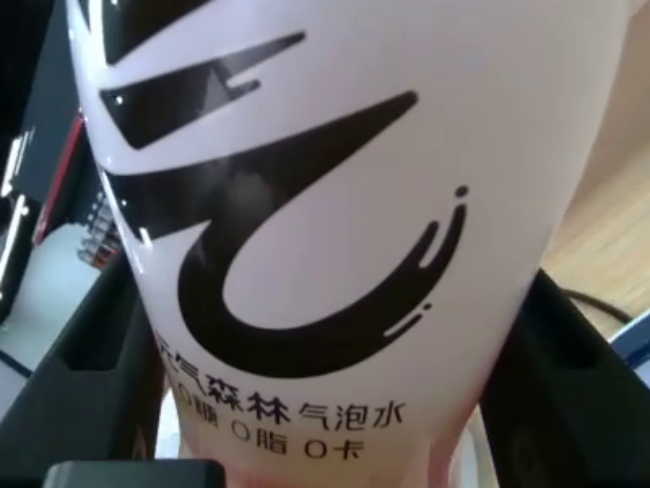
Find the depth of the spot at pixel 67,186.
=> 171.5 centimeters.
Under 4.5 centimeters from the camera, the spot at pixel 166,334? Reply YES or NO.
=> NO.
From the camera, how far is the spot at pixel 431,348?
=> 7.4 centimeters.
What's the distance from my viewpoint to the spot at pixel 39,404?
=> 7.3 centimeters.
the depth at the spot at pixel 166,360?
=> 8.5 centimeters.
Estimate the camera's range to the spot at pixel 382,321.
=> 6.8 centimeters.
